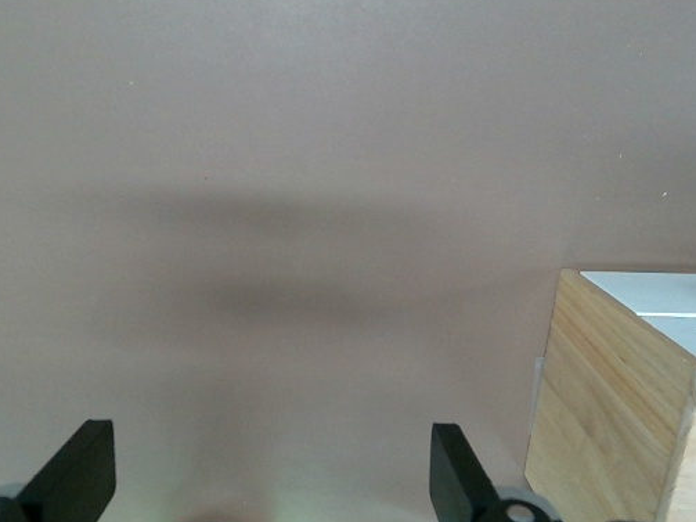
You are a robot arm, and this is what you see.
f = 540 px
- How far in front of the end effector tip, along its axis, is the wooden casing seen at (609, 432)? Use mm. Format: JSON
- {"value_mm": 286}
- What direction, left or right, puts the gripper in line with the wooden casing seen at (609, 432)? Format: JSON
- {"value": "right"}
